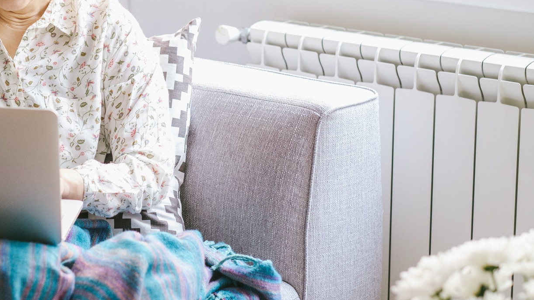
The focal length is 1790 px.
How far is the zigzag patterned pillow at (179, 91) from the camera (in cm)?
304.6
